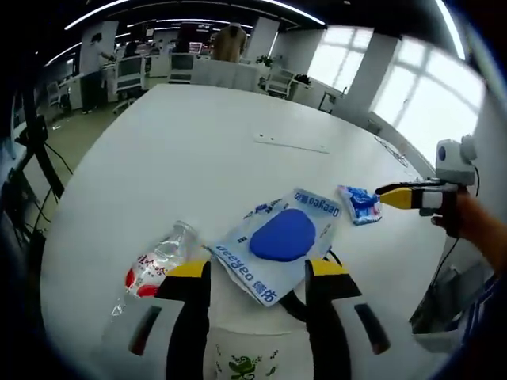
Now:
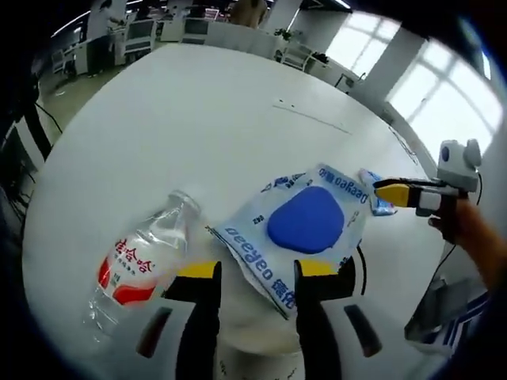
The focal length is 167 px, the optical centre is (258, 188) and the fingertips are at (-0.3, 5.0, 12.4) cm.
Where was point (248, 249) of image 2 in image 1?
[233, 259]
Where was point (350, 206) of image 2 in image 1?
[322, 220]
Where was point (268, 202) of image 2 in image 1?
[250, 226]
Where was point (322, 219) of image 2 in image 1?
[296, 234]
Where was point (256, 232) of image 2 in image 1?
[240, 248]
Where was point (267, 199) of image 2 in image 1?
[249, 223]
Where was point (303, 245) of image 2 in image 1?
[280, 255]
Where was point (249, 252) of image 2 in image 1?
[234, 261]
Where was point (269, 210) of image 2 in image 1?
[251, 232]
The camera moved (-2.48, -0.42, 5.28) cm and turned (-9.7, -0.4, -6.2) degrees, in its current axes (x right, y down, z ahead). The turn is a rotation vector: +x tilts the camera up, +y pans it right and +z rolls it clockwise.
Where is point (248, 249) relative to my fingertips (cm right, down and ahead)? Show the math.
Same point in image 1: (233, 259)
Lens distortion: too large to triangulate
Depth by eye ≈ 13.1 cm
Right of the camera ≈ -0.8 cm
Down from the camera ≈ 5.0 cm
Offset = (right, down, depth) - fingertips = (-0.8, 5.0, 13.1) - (-0.3, 5.0, 12.4) = (-0.5, 0.0, 0.7) cm
Between the fingers? maybe
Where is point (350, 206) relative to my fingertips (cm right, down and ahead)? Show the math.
Same point in image 1: (322, 220)
Lens distortion: too large to triangulate
Depth by eye ≈ 20.7 cm
Right of the camera ≈ 12.9 cm
Down from the camera ≈ 2.5 cm
Offset = (right, down, depth) - fingertips = (12.9, 2.5, 20.7) - (-0.3, 5.0, 12.4) = (13.2, -2.5, 8.3) cm
Between the fingers? no
